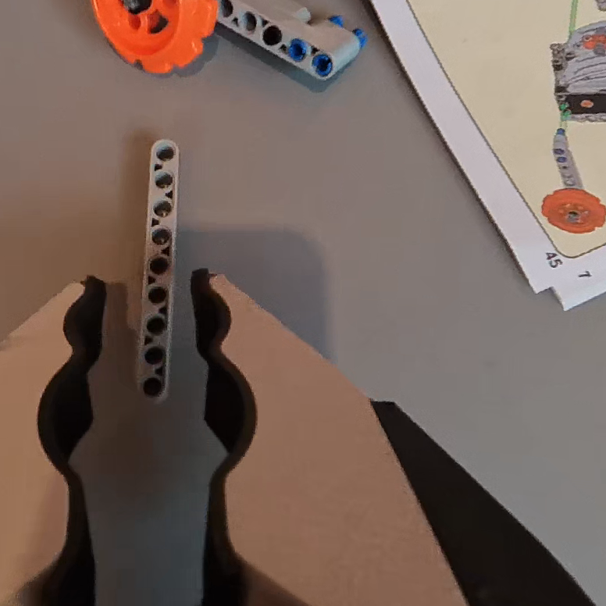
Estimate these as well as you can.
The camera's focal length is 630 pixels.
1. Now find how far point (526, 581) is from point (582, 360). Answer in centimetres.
11.2cm.
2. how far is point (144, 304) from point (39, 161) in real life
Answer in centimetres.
5.6cm.
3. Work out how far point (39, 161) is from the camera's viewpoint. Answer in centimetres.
17.1cm.
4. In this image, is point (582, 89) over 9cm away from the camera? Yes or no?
Yes.
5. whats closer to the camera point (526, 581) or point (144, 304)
Point (526, 581).
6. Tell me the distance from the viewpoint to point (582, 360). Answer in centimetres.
17.9cm.
